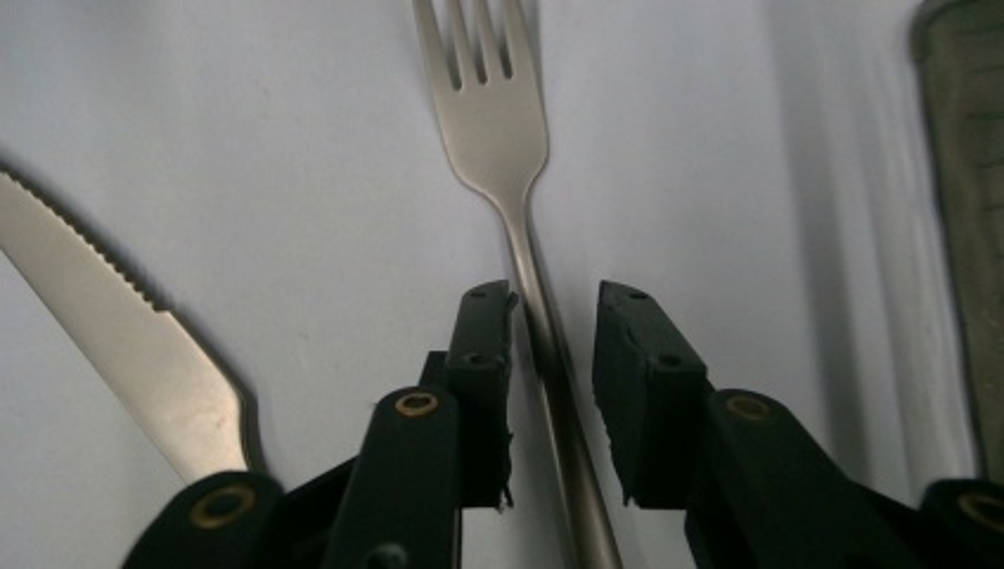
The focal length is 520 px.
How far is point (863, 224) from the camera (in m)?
0.118
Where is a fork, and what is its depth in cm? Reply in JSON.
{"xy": [488, 107], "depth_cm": 11.9}
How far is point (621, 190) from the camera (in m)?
0.119
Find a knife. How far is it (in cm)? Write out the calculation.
Position in the image: (185, 404)
Endpoints: (84, 353), (150, 300)
Span in pixels = √((150 - 84)² + (353 - 300)²) = 85 px
True span ≈ 1.9 cm
Distance from the camera = focal length × true span / span in pixels = 520 × 1.9 / 85 = 11.6 cm
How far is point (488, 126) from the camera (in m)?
0.119
